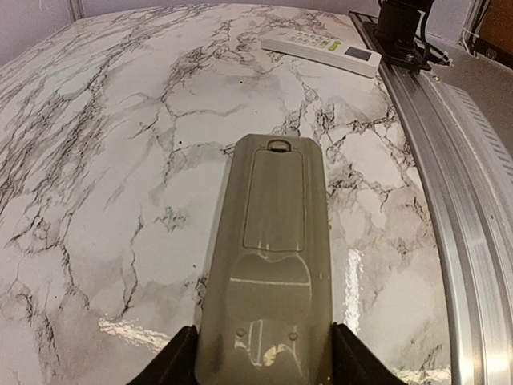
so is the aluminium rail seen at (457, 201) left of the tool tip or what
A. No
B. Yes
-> A
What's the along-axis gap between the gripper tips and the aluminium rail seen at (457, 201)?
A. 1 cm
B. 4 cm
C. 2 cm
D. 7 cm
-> D
